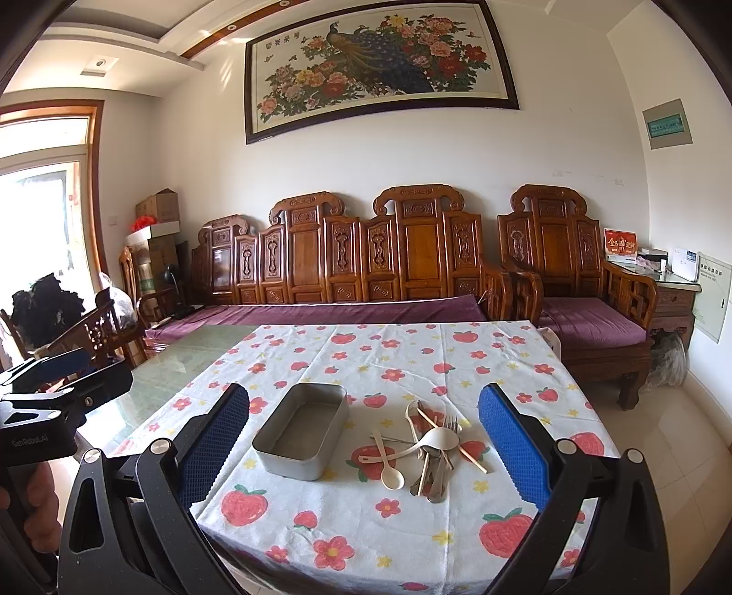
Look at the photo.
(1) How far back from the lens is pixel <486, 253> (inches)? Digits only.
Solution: 60.1
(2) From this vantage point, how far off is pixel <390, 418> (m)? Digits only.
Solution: 0.522
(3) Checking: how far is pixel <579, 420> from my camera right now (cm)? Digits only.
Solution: 39.8
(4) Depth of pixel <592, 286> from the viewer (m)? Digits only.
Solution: 1.263
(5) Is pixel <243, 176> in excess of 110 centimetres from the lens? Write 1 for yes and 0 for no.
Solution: 1
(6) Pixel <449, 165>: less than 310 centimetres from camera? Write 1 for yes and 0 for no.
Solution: 1
